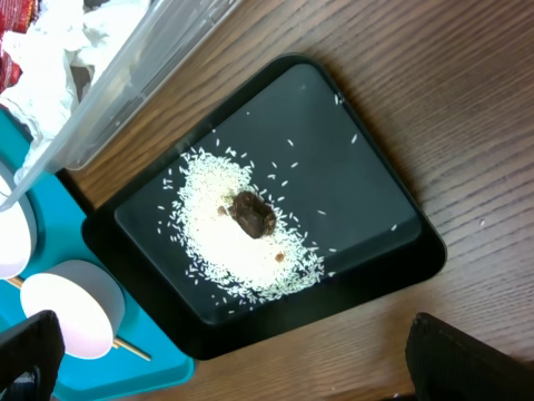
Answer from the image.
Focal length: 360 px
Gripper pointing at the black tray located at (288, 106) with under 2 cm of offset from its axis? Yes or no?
No

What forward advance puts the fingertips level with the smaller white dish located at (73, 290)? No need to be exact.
~23 cm

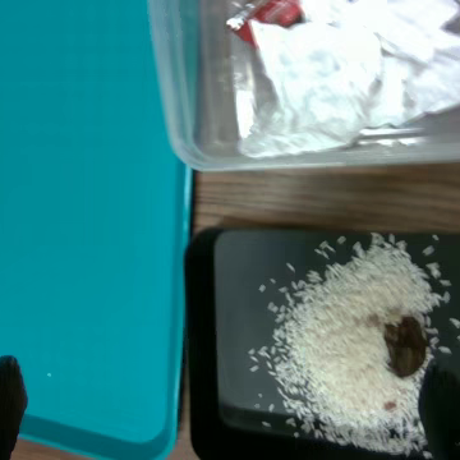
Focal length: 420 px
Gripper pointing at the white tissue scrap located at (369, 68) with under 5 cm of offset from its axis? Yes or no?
No

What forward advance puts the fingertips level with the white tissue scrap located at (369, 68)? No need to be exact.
~17 cm

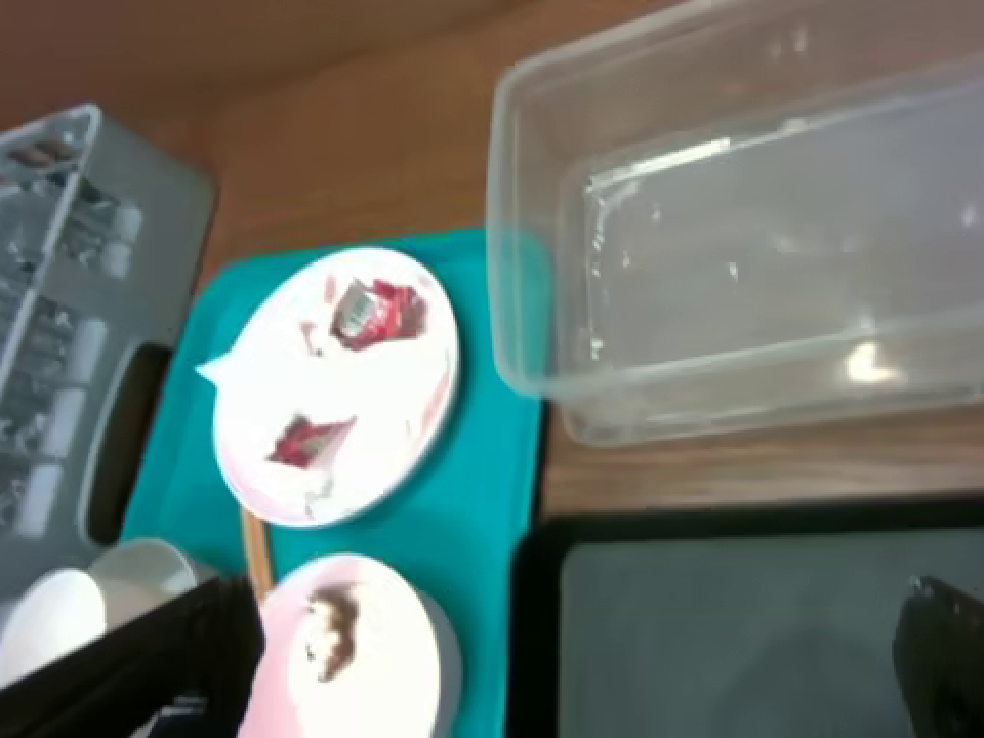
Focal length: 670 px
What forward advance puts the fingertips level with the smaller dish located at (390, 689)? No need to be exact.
~17 cm

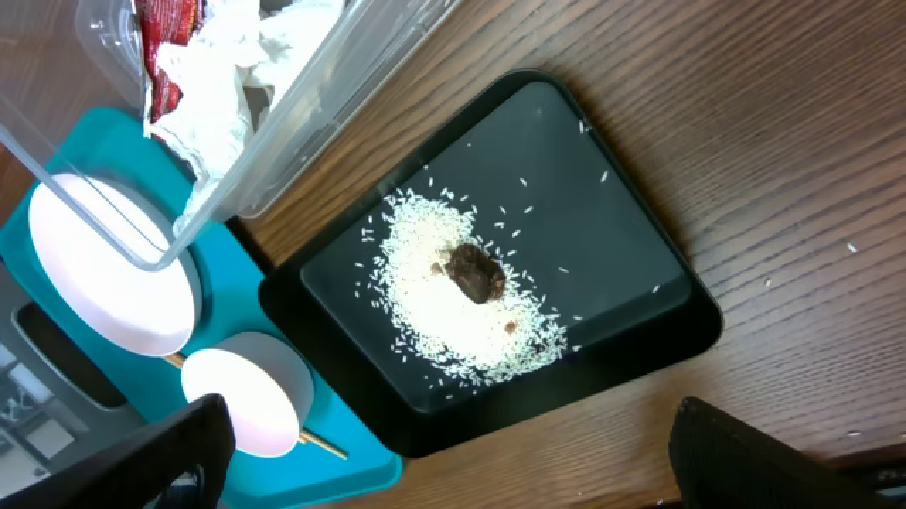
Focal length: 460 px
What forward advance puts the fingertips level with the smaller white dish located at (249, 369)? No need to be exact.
~23 cm

